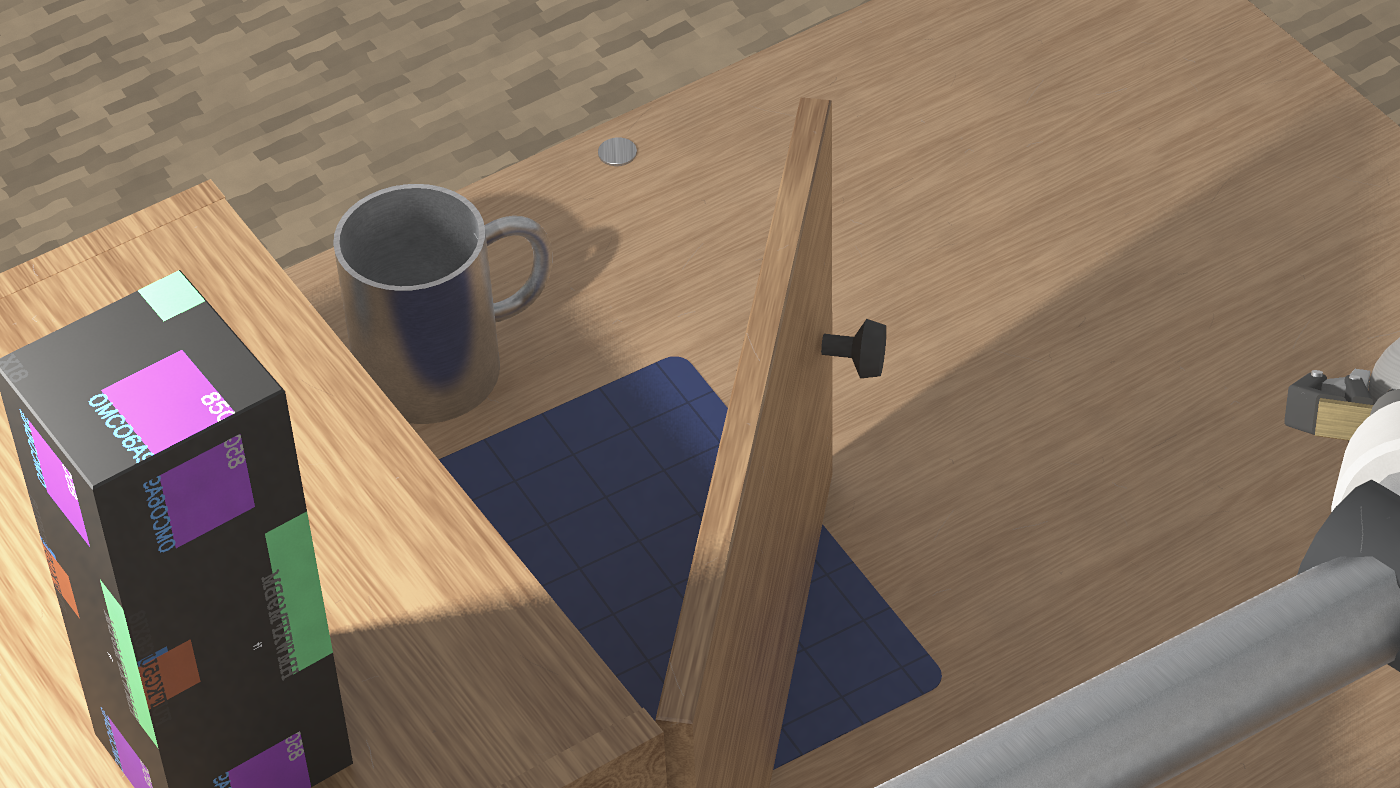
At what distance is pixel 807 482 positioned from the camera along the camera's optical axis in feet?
4.958

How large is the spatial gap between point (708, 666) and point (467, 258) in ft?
1.546

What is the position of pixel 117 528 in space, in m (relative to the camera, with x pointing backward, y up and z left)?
(-1.044, -0.043, 0.186)

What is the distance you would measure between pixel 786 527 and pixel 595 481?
7.98 inches

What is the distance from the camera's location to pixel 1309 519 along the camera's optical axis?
62.88 inches

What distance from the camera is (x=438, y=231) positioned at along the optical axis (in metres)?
1.656

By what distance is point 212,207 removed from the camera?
140.3 centimetres

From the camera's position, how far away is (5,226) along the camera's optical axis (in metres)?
2.815

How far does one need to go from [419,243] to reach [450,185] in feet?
3.858

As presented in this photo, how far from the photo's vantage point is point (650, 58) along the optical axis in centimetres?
293.7

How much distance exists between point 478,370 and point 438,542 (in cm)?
38.4

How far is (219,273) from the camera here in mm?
1376

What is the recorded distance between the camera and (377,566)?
4.149 ft

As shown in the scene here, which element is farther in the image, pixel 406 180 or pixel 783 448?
pixel 406 180

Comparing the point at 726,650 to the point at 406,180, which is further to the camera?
the point at 406,180

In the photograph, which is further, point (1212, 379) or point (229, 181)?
point (229, 181)

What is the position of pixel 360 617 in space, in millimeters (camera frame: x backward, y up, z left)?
(-1248, -85, 129)
